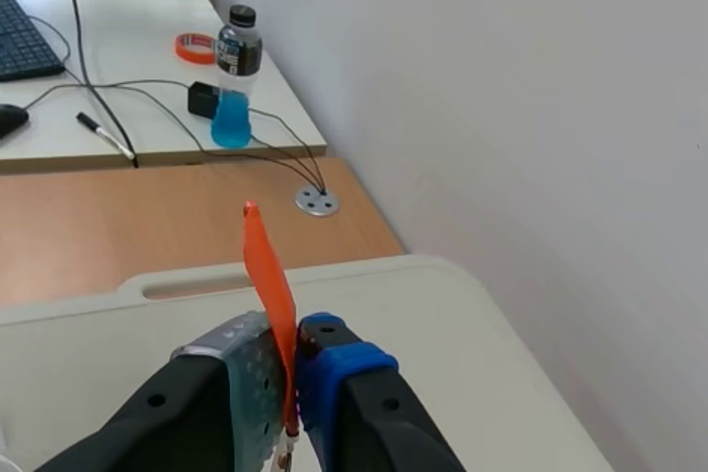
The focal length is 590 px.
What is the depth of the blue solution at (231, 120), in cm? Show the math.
True size ≈ 9.0 cm
Opposite edges: (231, 92), (231, 148)
Size in pixels = 148 - 92 = 56 px
Distance from the camera = focal length * true size / size in pixels = 590 * 9.0 / 56 = 94.8 cm
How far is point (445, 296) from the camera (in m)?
0.57
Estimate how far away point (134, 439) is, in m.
0.08
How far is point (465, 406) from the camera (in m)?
0.49
